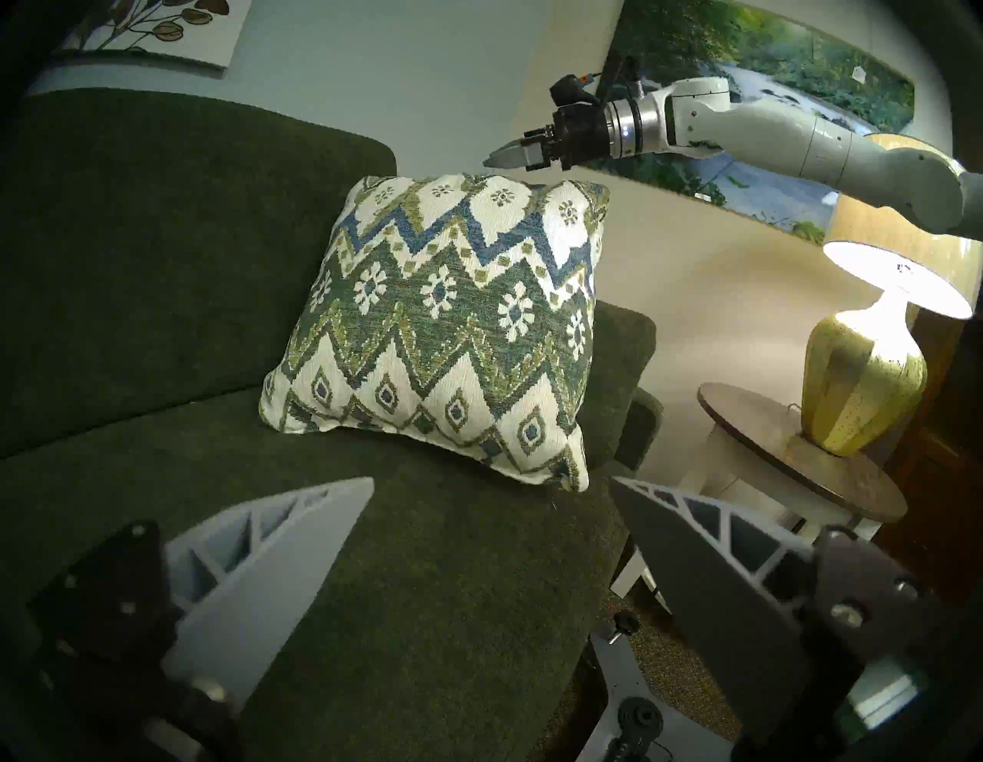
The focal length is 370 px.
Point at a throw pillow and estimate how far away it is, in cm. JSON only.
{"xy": [452, 329], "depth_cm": 39.7}
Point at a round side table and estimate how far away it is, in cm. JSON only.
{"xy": [772, 426], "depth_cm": 85.2}
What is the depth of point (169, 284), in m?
0.410
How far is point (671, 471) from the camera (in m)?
1.500
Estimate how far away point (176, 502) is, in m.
0.317
